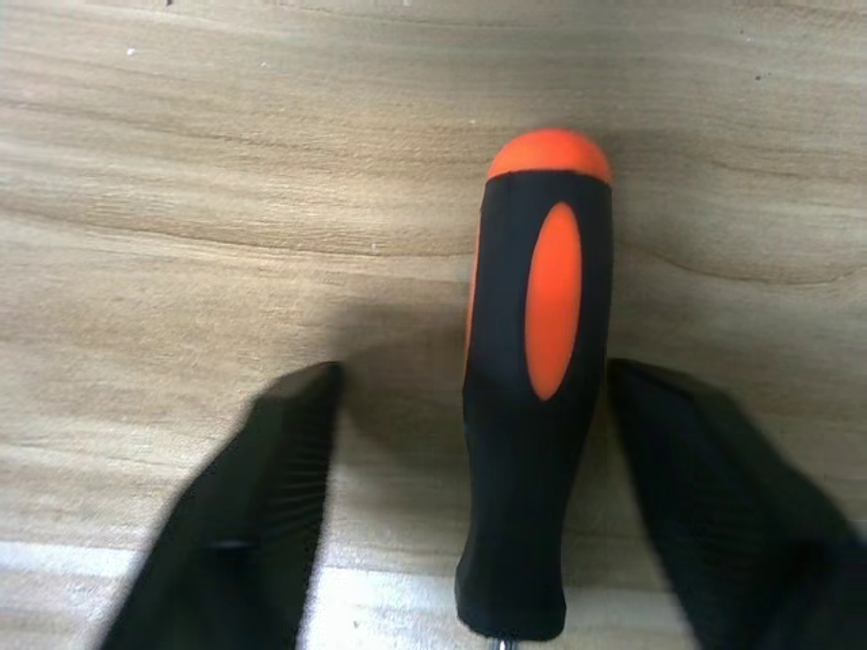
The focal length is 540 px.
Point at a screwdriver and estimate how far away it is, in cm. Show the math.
Position in the image: (539, 290)
Edges: (465, 383), (596, 395)
Span in the image = √((596 − 465)² + (395 − 383)²) = 132 px
Physical span ≈ 2.2 cm
Depth = focal length × physical span / span in the image = 540 × 2.2 / 132 = 9.0 cm
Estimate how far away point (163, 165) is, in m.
0.109
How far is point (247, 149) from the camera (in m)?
0.109
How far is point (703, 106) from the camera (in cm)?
10.8
